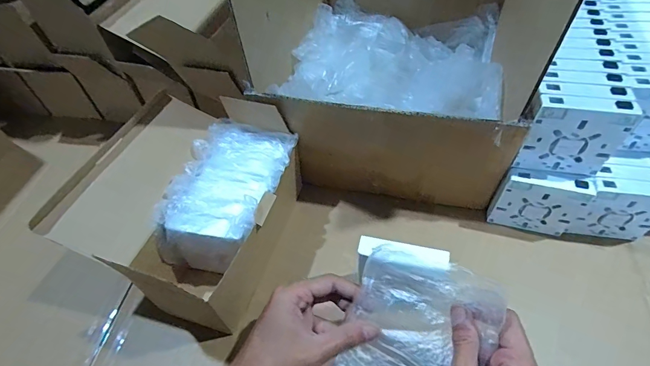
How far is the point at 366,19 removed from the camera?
569 millimetres

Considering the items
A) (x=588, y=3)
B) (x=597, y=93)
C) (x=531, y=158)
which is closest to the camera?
(x=597, y=93)

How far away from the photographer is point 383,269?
0.324 metres

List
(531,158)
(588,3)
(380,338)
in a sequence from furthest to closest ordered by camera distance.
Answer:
(588,3) → (531,158) → (380,338)

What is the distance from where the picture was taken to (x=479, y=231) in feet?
1.485

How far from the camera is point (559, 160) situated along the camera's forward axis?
0.393 m

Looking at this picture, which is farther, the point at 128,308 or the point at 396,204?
the point at 396,204

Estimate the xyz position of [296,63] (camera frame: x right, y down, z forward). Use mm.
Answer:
(-40, -166, 500)

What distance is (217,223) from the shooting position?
37.0 centimetres

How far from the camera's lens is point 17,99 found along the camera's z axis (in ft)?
2.004

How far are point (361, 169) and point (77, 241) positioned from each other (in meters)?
0.325

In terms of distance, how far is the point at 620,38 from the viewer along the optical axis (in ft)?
1.332

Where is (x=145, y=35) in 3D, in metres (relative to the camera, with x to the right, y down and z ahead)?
(-0.214, -0.175, 0.430)

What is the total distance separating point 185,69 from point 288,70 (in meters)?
0.134

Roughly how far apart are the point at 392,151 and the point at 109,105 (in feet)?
1.605

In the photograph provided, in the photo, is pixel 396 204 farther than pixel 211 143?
Yes

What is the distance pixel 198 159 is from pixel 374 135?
0.676 ft

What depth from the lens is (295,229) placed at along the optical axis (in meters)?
0.477

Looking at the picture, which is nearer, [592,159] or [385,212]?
[592,159]

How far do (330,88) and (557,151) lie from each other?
0.874ft

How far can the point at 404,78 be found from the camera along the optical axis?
50.7 cm

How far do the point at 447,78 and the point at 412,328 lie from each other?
0.327 meters

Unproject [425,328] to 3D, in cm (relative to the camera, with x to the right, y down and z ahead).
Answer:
(8.8, 12.7, 31.5)
